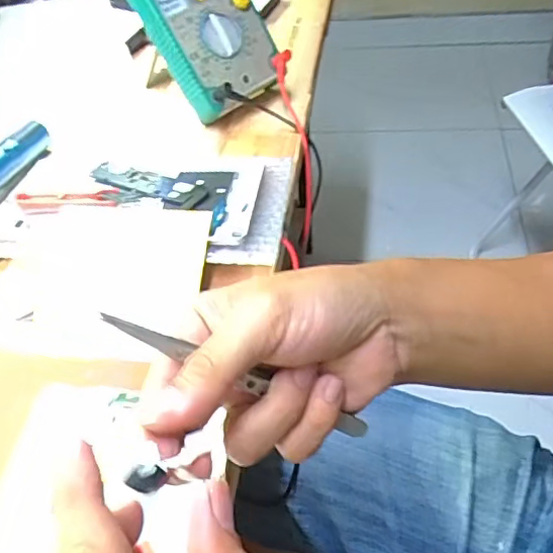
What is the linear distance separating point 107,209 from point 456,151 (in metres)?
1.606

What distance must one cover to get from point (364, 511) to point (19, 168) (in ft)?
1.371

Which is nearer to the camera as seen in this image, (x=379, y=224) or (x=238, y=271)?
(x=238, y=271)

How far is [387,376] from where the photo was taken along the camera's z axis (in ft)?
0.819

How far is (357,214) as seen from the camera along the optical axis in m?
1.799

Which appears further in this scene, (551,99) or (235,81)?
(551,99)

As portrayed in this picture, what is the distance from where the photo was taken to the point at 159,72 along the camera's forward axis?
0.623 meters

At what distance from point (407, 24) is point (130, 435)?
2.333 metres

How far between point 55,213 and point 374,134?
1.546 m

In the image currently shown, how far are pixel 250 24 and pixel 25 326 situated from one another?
0.356 meters

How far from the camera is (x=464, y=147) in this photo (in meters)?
1.858

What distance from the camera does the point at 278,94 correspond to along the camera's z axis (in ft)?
1.945

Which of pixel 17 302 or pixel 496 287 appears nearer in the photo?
pixel 496 287

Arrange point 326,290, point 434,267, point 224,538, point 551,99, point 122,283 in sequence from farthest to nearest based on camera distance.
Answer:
point 551,99, point 122,283, point 434,267, point 326,290, point 224,538

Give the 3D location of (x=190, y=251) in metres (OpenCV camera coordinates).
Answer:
(-0.062, -0.017, 0.405)

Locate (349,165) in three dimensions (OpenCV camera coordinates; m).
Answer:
(0.218, -0.335, 1.788)

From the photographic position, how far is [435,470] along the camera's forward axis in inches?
16.70

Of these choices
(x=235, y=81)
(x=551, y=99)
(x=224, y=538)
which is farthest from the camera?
(x=551, y=99)

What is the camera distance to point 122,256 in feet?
1.359

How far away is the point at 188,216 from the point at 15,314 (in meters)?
0.143

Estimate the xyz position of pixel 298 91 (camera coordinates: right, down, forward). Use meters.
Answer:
(0.022, -0.193, 0.619)

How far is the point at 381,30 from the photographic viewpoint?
225.6 cm

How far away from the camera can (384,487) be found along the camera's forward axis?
427mm
